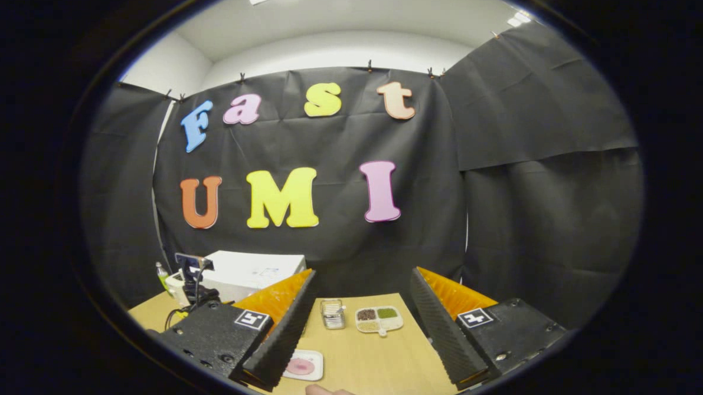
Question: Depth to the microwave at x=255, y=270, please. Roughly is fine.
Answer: 21 in

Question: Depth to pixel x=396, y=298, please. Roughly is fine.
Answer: 27 in

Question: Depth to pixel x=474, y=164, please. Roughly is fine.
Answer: 30 in

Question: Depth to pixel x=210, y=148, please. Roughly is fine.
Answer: 31 in

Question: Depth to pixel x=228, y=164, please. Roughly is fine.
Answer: 32 in

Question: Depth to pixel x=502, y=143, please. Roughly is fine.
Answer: 23 in

